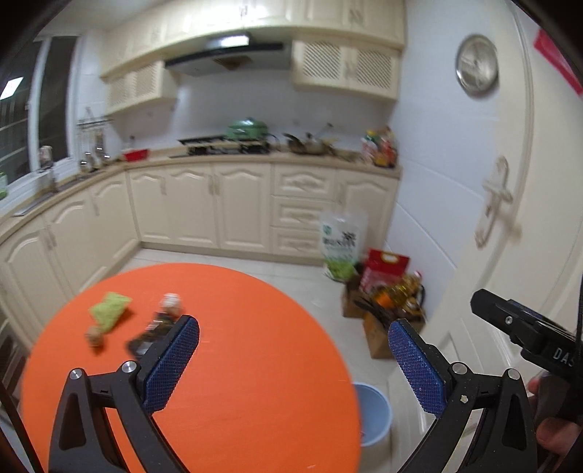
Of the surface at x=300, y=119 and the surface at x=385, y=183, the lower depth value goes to the surface at x=385, y=183.
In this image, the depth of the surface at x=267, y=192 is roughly 1.4 metres.
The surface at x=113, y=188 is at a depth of 1.2 metres.
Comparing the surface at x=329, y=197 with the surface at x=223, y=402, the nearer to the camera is the surface at x=223, y=402.
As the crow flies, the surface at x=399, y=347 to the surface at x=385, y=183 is 1.3 metres.
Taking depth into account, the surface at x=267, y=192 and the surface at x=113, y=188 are 1.1 metres apart.
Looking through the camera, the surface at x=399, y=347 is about 0.1 metres away.
